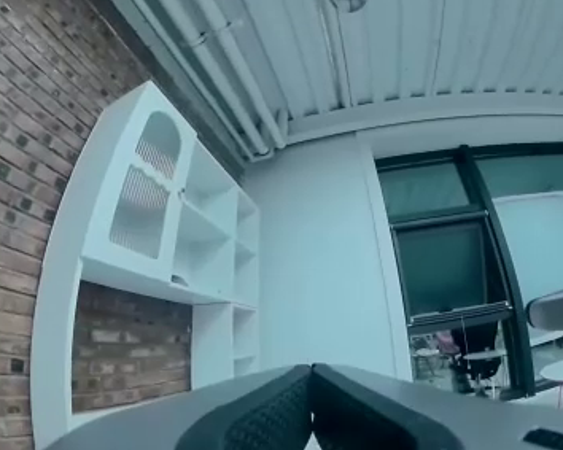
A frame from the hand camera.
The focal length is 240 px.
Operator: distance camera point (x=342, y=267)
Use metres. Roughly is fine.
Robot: 1.5 meters
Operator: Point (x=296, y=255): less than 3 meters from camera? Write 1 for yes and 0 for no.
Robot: 1
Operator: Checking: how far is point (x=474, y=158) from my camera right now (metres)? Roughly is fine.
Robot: 1.9 meters
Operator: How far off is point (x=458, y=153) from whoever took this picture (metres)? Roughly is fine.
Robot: 2.0 meters
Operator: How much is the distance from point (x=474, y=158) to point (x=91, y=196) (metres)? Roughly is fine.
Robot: 2.7 meters
